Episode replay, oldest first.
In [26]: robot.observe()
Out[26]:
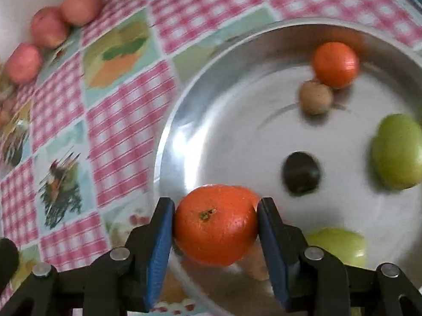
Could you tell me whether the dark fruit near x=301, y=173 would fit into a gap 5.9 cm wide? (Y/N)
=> Y
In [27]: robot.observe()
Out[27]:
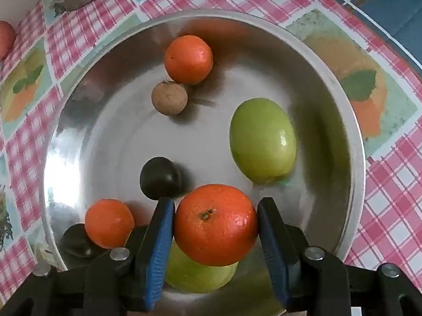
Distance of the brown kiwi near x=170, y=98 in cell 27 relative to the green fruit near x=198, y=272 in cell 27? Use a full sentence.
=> The actual distance between the green fruit near x=198, y=272 in cell 27 and the brown kiwi near x=170, y=98 in cell 27 is close to 11.4 cm.
